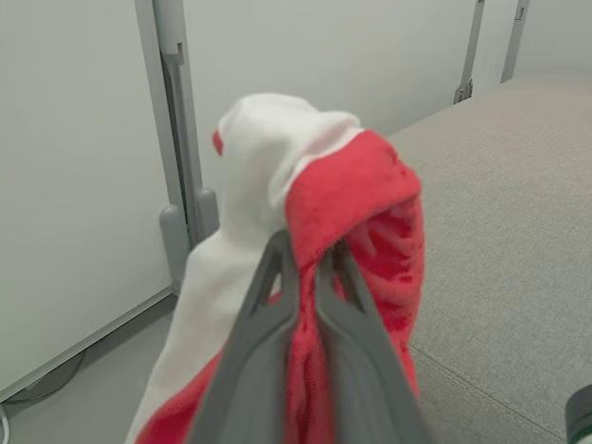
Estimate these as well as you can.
Where along the depth axis is the spot at pixel (450, 91), counting from the camera?
148.3 centimeters

camera to the spot at pixel (490, 332) distance pls
40.1 centimeters

What's the difference between how far the spot at pixel (331, 91) is and how far the red garment at (369, 195) is from the camera?
93.7 centimeters

